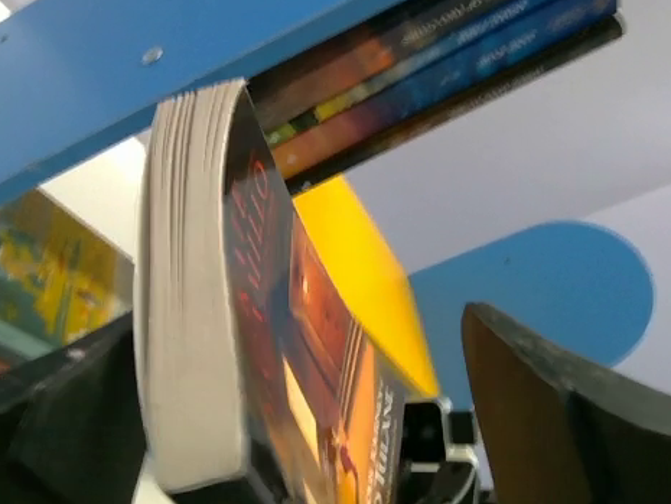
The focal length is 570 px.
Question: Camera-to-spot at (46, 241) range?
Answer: The spot at (46, 241) has a depth from the camera of 43.0 cm.

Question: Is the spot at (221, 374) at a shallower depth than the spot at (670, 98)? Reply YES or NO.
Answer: YES

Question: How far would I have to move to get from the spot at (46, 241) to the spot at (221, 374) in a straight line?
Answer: Straight-line distance, the spot at (46, 241) to the spot at (221, 374): 39.2 cm.

